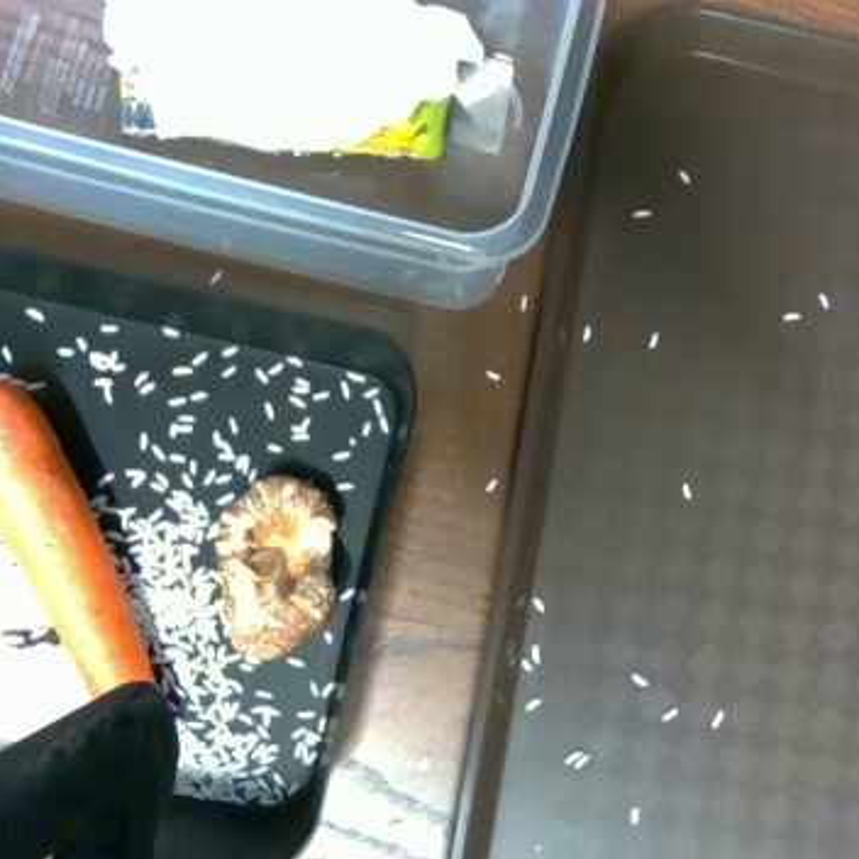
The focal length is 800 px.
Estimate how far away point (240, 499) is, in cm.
28.4
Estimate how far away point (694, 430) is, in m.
0.322
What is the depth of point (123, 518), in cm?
29.1
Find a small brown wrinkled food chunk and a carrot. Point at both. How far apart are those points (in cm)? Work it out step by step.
Small brown wrinkled food chunk: pixel (276, 523), depth ~ 28.2 cm
Carrot: pixel (10, 455), depth ~ 26.6 cm
Offset in the image plane ~ 8.9 cm
Depth offset = 28.2 - 26.6 = 1.6 cm
Total distance = sqrt(offset in the image plane**2 + depth offset**2) = sqrt(8.9**2 + 1.6**2) = 9.0 cm
